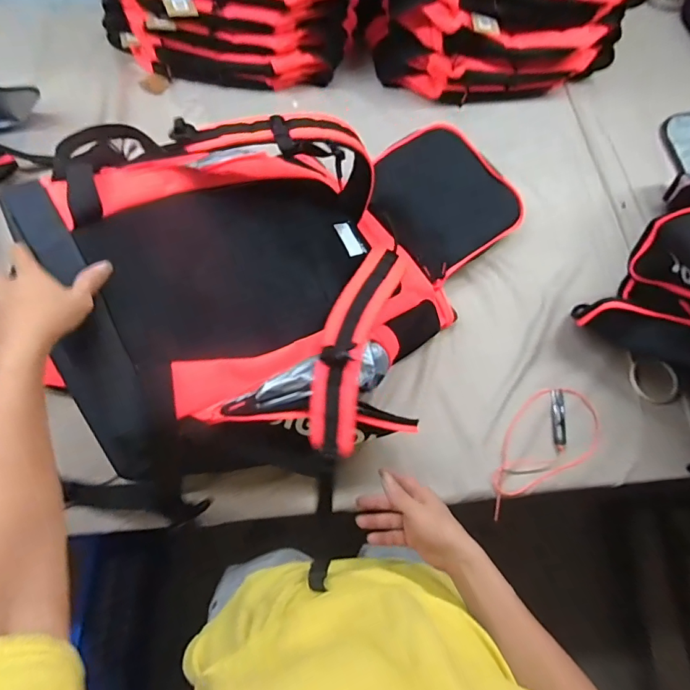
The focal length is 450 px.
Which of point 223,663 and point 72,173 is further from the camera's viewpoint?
point 72,173

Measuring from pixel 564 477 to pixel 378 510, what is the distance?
1.056 ft

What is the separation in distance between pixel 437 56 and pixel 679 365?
0.75 meters

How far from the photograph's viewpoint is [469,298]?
0.83 meters

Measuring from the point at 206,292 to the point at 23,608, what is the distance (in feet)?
1.39

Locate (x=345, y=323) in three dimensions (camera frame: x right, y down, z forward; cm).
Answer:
(0.1, -3.1, 63.2)

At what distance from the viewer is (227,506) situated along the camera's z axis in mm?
645

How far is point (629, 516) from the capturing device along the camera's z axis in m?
1.30

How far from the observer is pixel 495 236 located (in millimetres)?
866

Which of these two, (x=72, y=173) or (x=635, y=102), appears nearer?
(x=72, y=173)

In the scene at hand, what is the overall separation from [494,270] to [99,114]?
876 mm

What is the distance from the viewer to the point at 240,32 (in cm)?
89.8

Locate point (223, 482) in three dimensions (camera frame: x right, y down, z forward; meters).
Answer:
(-0.178, 0.202, 0.664)

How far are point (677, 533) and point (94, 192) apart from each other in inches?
63.26

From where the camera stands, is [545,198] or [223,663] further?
[545,198]

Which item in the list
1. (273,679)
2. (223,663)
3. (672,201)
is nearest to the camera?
(273,679)

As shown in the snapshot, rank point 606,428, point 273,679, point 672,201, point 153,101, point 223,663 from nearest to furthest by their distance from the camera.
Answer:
point 273,679
point 223,663
point 606,428
point 672,201
point 153,101

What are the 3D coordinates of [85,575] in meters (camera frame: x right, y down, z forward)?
(-0.496, 0.440, 0.861)

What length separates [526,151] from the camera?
0.94m

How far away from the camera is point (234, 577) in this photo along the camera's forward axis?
0.73 metres

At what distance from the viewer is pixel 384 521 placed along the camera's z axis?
0.63 metres

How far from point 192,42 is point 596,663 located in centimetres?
184.8

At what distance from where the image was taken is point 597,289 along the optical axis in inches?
33.09
